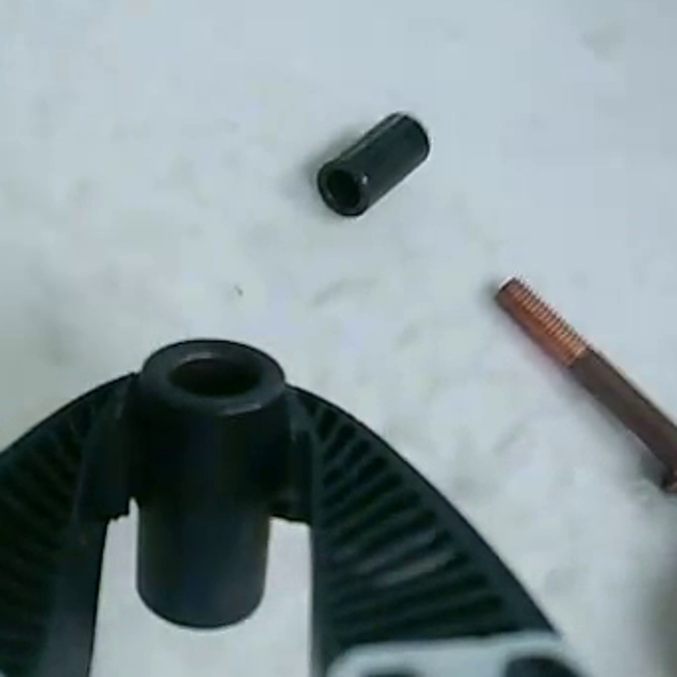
To pick up the black sleeve, how wide is it across?
=> 0.9 inches
Guess how far the black sleeve is from the lens.
=> 4.8 inches
Along whichever side is longest, how long is the black sleeve?
=> 1.6 inches
